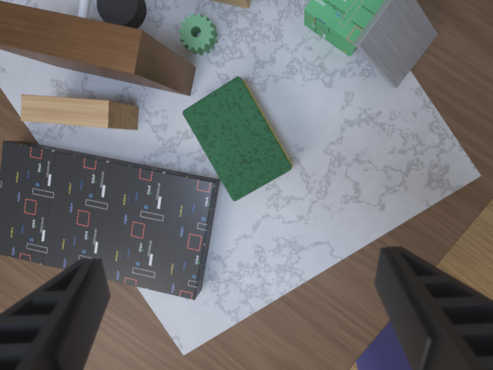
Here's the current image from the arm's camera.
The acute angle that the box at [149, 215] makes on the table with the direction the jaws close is 12 deg.
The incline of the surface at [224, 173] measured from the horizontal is 0 deg.
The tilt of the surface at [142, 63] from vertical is 0 deg.
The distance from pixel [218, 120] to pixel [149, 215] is 127 mm.
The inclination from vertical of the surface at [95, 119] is 90 deg.
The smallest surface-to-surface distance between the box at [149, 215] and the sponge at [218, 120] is 8 mm.
